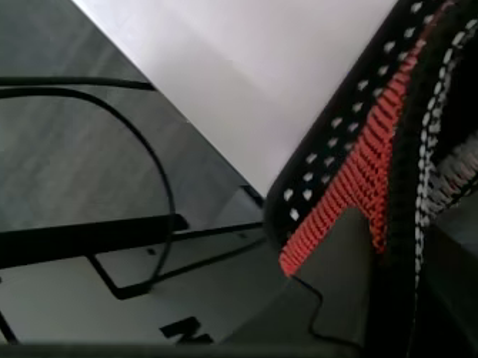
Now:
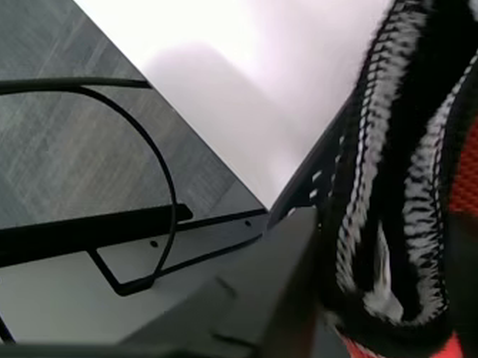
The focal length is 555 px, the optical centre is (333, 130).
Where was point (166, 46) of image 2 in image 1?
[167, 49]
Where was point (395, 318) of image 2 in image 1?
moved
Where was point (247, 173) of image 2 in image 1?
[245, 167]
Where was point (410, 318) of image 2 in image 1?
moved
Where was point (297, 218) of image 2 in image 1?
on the gripper
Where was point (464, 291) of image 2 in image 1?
on the gripper
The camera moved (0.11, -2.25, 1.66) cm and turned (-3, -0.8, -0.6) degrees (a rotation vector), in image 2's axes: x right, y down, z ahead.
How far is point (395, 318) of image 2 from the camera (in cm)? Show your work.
In image 1: it moved, so can't triangulate
Depth: about 9.8 cm
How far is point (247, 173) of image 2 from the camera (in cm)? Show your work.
In image 1: (245, 167)
Lens distortion: small
Without the rotation = (245, 167) rotated by (3, 0.8, 0.6) degrees = (253, 137)
Disparity in y = 137 - 173 = -36 px
Pixels from centre = 137 - 130 = 7 px
Depth = (focal length * move down - pixels from centre * move ahead) / disparity = (555 * (-2.25) - 7 * 1.66) / (-36) = (-1248.75 - 11.62) / (-36) = -1260.37 / (-36) = 35.0 cm
